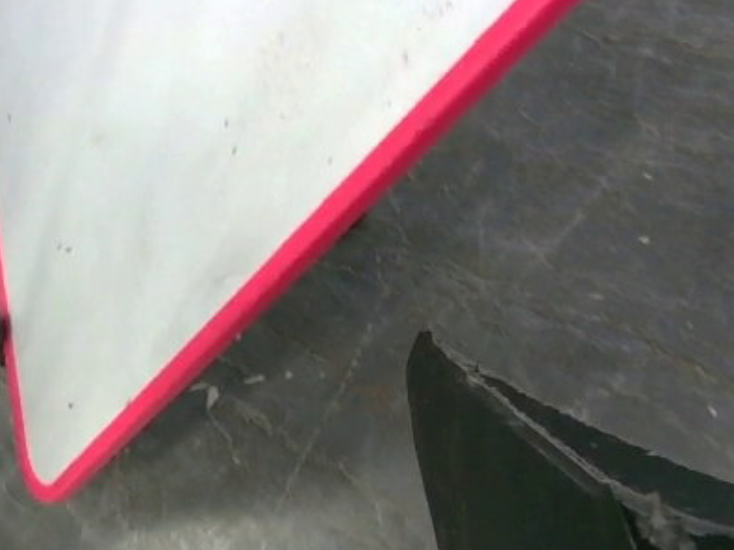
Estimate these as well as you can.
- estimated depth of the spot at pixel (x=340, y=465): 28.3 centimeters
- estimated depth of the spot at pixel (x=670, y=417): 27.7 centimeters
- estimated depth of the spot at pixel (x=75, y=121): 25.9 centimeters
